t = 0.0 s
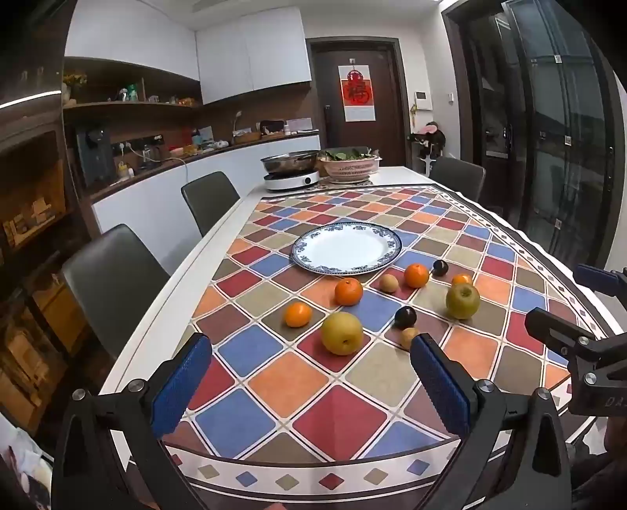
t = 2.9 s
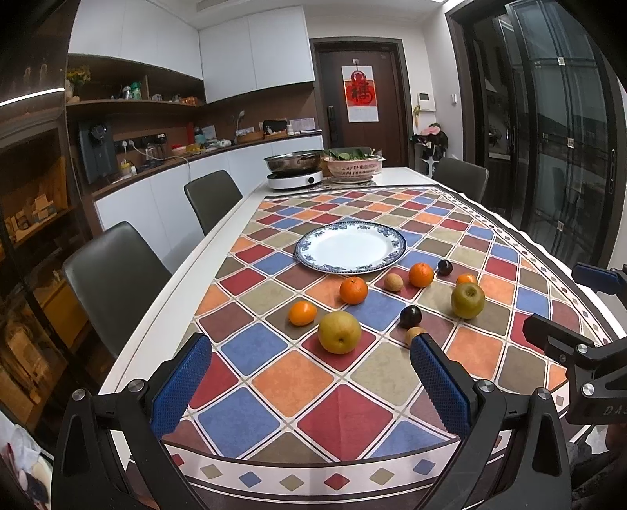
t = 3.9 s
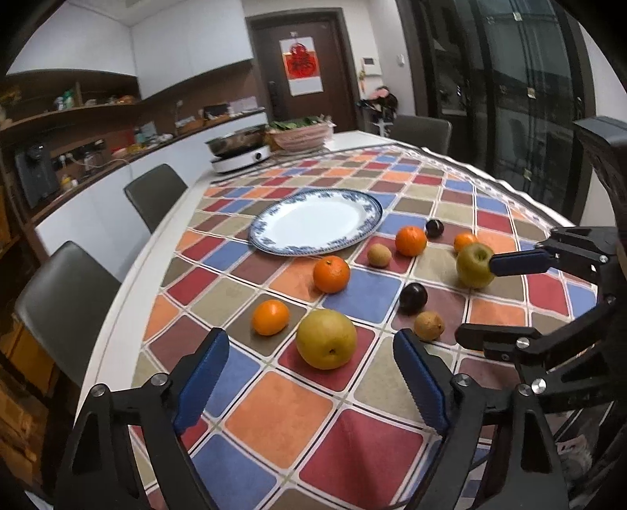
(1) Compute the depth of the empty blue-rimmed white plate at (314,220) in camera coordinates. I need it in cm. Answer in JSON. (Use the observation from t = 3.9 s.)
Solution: {"result_cm": 39.3}
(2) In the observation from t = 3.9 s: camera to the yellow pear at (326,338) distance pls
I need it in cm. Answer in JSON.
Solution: {"result_cm": 16.9}
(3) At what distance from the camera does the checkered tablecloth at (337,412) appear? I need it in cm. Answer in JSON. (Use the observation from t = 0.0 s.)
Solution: {"result_cm": 20.4}
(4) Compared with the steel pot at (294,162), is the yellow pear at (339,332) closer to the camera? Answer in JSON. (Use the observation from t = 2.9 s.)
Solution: {"result": true}
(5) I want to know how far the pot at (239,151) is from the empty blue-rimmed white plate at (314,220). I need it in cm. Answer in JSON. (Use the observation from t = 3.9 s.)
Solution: {"result_cm": 62.0}
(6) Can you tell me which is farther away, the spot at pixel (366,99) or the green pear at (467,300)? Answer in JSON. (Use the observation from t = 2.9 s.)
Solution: {"result": "spot at pixel (366,99)"}
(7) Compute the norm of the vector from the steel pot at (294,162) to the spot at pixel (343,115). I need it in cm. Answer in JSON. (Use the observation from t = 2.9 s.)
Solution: {"result_cm": 174.8}
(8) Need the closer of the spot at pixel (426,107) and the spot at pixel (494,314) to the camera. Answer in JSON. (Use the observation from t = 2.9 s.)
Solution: {"result": "spot at pixel (494,314)"}
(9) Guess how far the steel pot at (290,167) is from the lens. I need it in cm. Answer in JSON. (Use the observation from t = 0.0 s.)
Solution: {"result_cm": 93.5}
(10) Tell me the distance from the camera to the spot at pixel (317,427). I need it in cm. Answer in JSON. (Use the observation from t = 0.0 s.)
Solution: {"result_cm": 19.3}
